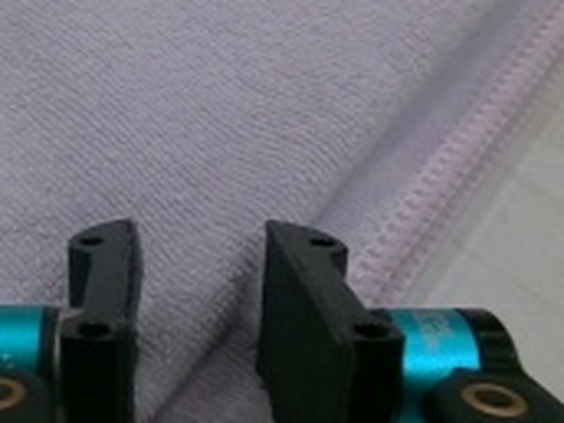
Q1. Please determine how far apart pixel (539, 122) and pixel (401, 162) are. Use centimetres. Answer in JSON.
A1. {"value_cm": 4.0}

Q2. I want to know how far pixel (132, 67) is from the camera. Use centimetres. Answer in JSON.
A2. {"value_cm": 12.9}

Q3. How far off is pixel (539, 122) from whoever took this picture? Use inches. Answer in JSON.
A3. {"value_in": 6.0}

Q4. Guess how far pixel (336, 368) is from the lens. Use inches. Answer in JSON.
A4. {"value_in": 2.9}

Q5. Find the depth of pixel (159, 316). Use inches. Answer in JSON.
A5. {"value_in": 3.9}

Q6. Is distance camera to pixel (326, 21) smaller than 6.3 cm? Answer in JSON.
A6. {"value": false}

